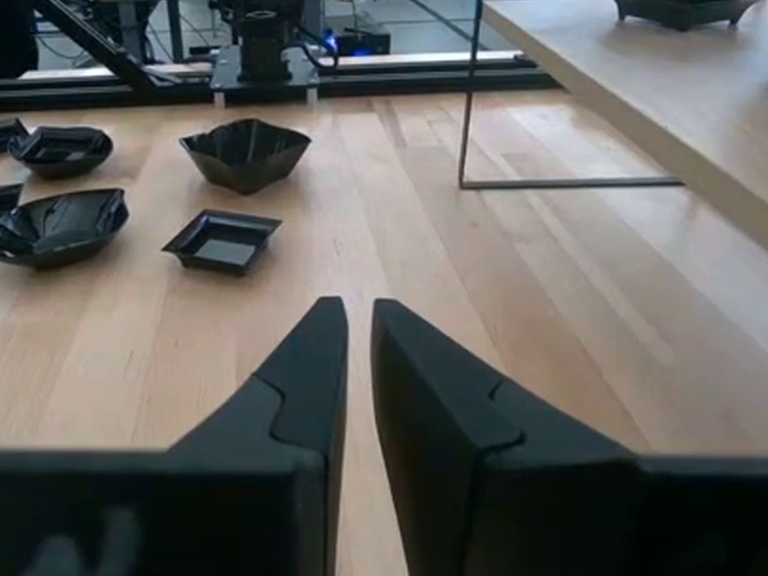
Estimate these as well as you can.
Question: How far do I shift left or right to line up with the small square black plate near <219, 244>?
Answer: Left: 2.7 inches

Question: What's the distance from my viewpoint to the small square black plate near <219, 244>?
Answer: 17.2 inches

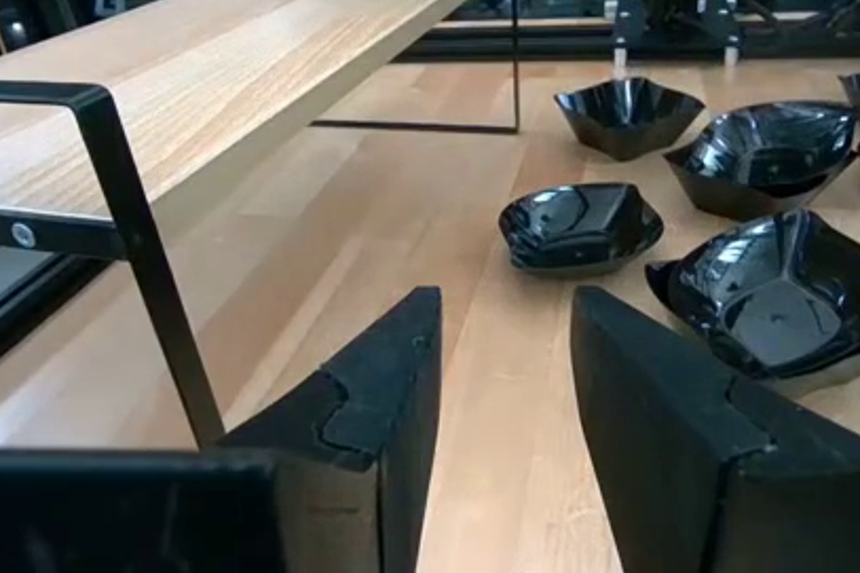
Question: How far do I shift left or right to line up with the glossy square plate near <626, 115>?
Answer: Right: 4.7 inches

Question: What's the distance from my viewpoint to the glossy square plate near <626, 115>?
Answer: 19.9 inches

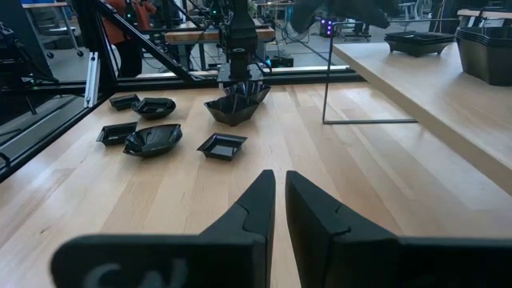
Question: How far do I shift left or right to line up with the small glossy black square plate near <221, 147>?
Answer: Left: 2.7 inches

Question: What's the distance from my viewpoint to the small glossy black square plate near <221, 147>?
Answer: 16.9 inches

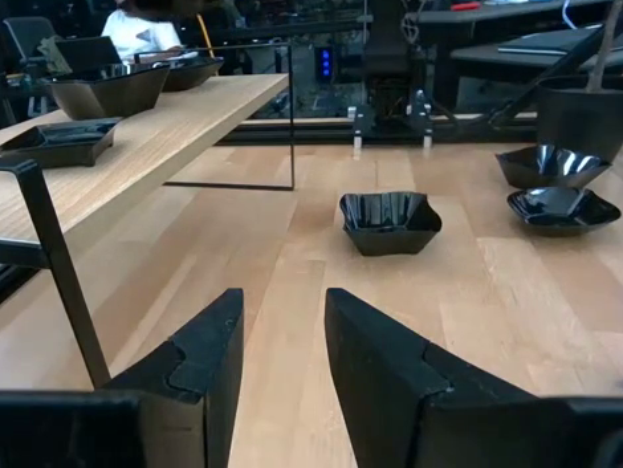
Question: How far do I shift left or right to line up with the glossy square plate near <560, 211>?
Answer: Right: 11.2 inches

Question: What's the distance from my viewpoint to the glossy square plate near <560, 211>?
Answer: 15.8 inches

